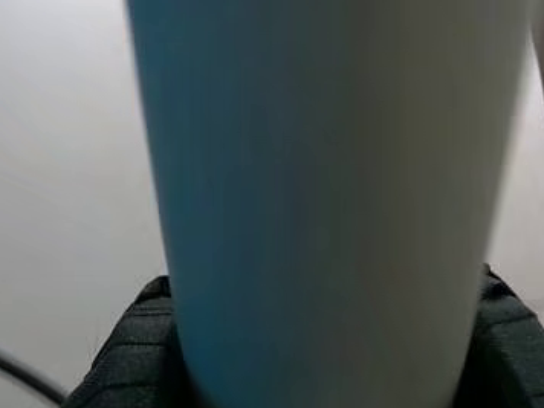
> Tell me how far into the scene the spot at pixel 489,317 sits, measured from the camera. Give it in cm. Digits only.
7.8
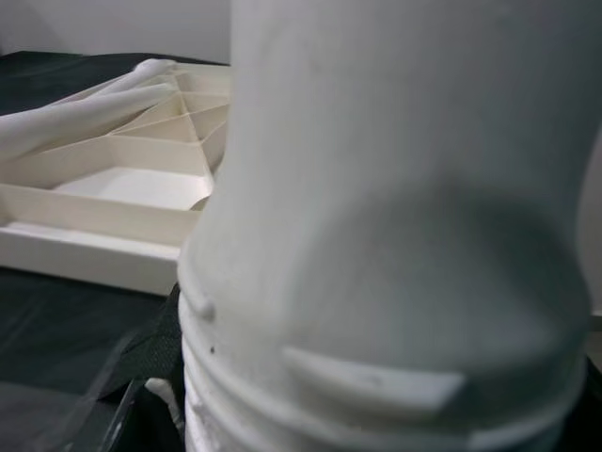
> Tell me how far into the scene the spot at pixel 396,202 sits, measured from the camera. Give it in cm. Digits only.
8.0
